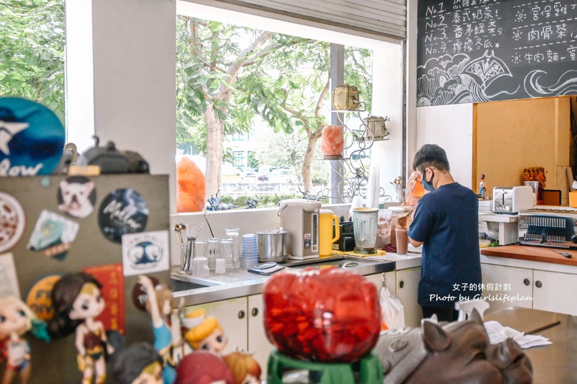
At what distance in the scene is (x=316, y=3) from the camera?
3.79m

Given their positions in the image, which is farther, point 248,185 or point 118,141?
point 248,185

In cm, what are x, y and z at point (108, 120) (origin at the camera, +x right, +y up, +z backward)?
(-90, 36, -274)

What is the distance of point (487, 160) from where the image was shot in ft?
15.1

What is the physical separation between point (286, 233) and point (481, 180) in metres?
1.92

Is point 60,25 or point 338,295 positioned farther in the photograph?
point 60,25

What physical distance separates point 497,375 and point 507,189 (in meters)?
3.09

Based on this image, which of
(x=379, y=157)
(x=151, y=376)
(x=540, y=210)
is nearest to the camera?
(x=151, y=376)

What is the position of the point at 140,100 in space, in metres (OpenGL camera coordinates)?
(-0.77, 0.48, -2.87)

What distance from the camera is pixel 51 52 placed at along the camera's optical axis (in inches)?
197

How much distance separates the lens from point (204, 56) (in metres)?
6.32

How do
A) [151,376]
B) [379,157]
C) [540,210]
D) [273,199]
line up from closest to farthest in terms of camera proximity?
1. [151,376]
2. [540,210]
3. [379,157]
4. [273,199]

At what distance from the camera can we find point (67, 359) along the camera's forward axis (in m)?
0.73

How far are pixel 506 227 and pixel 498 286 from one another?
469 millimetres

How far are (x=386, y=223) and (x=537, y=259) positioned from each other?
3.15 ft

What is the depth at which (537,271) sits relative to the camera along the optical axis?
132 inches

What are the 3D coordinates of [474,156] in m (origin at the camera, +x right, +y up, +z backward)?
(1.47, 0.28, -4.32)

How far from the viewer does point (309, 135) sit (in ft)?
24.2

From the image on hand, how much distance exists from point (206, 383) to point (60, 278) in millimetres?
234

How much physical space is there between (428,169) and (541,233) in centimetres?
109

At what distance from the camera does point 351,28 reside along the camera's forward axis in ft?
13.3

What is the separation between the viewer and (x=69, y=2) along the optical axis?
2.82m

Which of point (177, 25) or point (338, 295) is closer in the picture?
point (338, 295)
